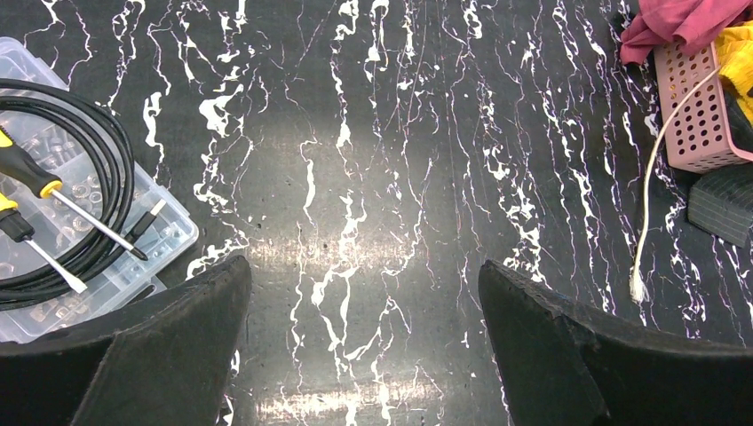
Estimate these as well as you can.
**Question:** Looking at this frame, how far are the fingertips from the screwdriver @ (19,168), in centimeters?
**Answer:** 24.2 cm

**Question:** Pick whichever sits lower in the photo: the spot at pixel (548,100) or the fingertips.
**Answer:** the fingertips

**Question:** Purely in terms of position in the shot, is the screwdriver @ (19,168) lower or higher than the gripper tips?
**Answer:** higher

